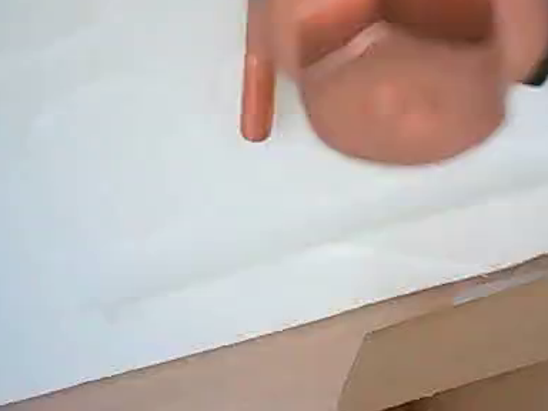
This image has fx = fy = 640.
**Could you estimate how far the point at (x=237, y=259) is from the camera?**
The depth is 27.8 cm.

**48 cm: is the point at (x=130, y=50) farther than that from the camera? True or false?**
False

**What's the camera depth reading for the point at (x=77, y=194)?**
It's roughly 27.1 cm from the lens.

